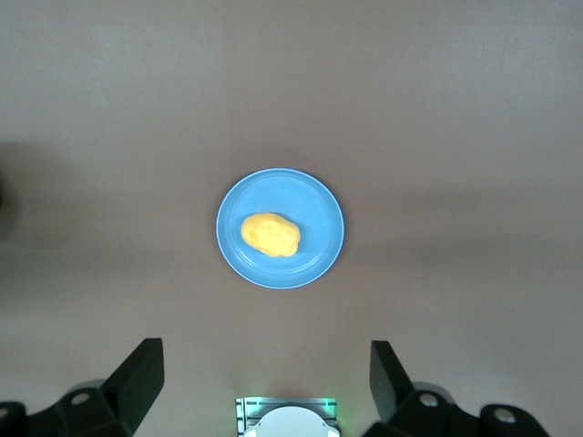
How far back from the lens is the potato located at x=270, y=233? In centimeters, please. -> It's about 52.0 cm away.
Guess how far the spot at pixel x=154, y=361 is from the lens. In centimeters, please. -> About 14.1 cm.
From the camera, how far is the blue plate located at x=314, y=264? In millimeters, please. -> It's about 570 mm away.
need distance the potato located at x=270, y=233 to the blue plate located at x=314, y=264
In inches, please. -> They're about 3.9 in apart.
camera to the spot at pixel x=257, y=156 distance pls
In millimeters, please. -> Estimated at 534 mm.
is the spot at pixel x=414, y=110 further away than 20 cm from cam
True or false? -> True.
